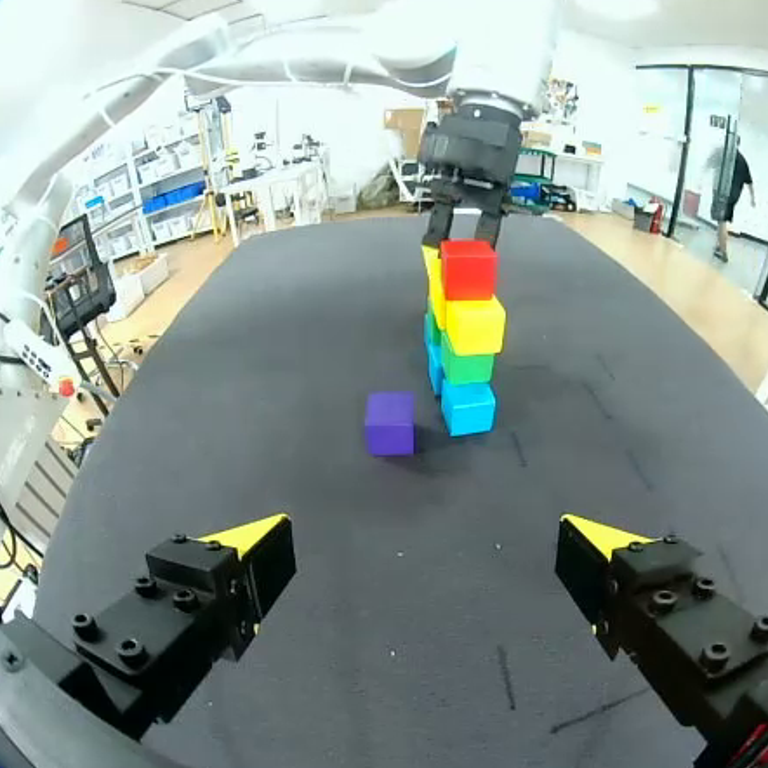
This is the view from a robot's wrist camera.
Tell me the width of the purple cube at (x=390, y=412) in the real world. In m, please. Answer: About 0.030 m across.
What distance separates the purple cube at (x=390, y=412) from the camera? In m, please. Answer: Looks like 0.232 m.
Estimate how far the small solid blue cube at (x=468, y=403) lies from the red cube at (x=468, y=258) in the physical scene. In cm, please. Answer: ~9.4 cm
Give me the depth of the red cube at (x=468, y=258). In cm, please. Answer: The camera is 20.4 cm from the red cube at (x=468, y=258).
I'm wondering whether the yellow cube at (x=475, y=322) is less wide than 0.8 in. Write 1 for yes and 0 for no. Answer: 0
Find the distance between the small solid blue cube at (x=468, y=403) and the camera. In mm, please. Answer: Somewhere near 241 mm.
